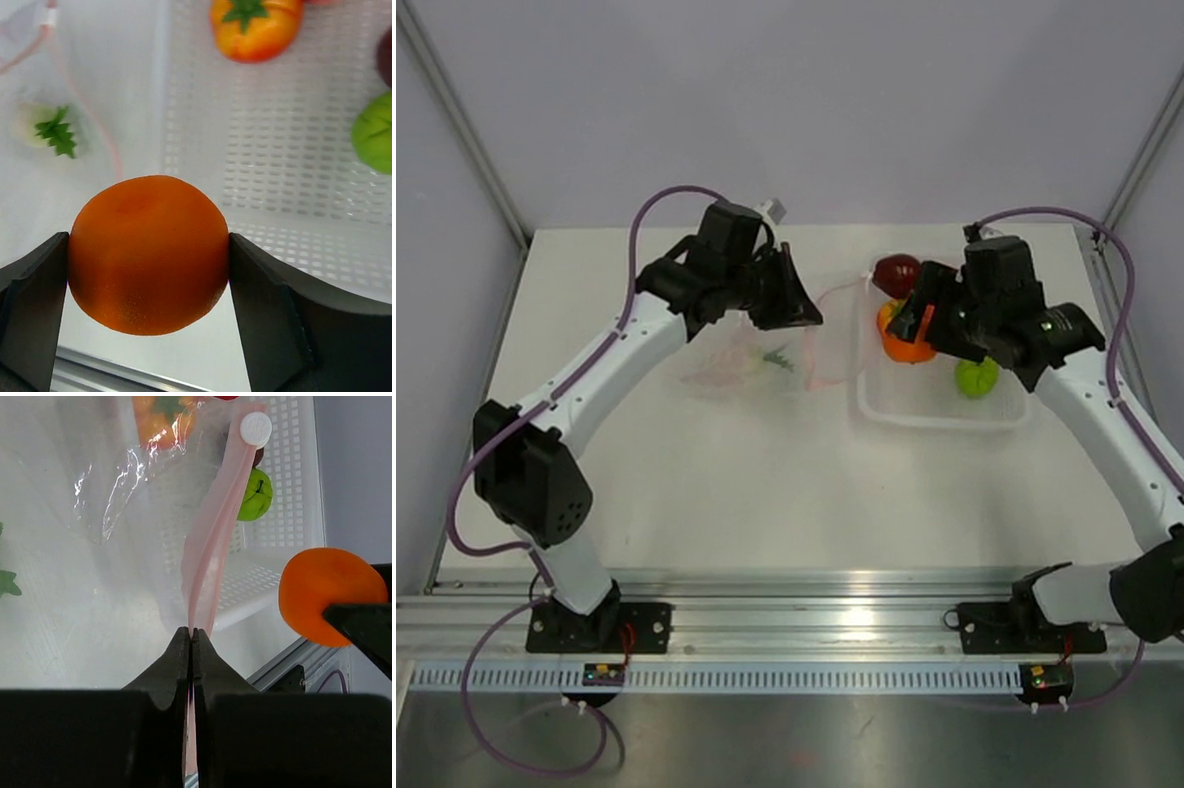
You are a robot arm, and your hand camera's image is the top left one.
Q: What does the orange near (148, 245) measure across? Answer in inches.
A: Something like 2.5 inches.
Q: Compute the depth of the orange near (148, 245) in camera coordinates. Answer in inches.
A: About 4.6 inches from the camera.
